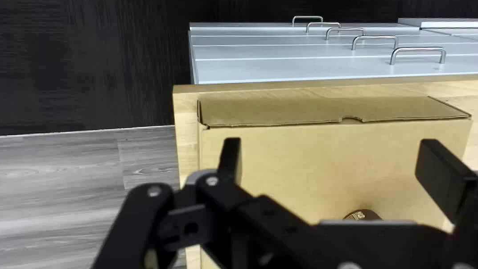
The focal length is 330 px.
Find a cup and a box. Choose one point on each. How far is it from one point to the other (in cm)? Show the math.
Cup: pixel (363, 214), depth ≈ 38.4 cm
Box: pixel (311, 156), depth ≈ 35.1 cm
Offset in the image plane ≈ 9.7 cm
Depth offset = 38.4 - 35.1 = 3.3 cm
Straight-line distance = √(offset in the image plane² + depth offset²) = √(9.7² + 3.3²) = 10.2 cm
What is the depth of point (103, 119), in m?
1.197
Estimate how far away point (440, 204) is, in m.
0.138
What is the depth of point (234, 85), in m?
0.411
